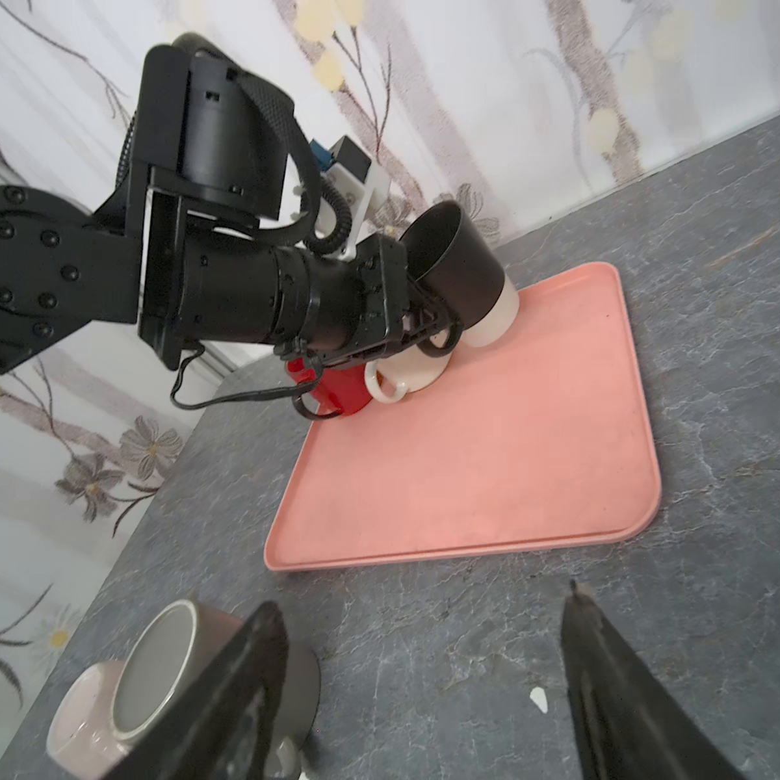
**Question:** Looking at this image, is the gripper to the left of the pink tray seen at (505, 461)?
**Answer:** Yes.

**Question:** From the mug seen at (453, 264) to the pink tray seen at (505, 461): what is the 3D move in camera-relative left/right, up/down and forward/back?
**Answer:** 4.4 cm right, then 14.9 cm down, then 1.3 cm forward.

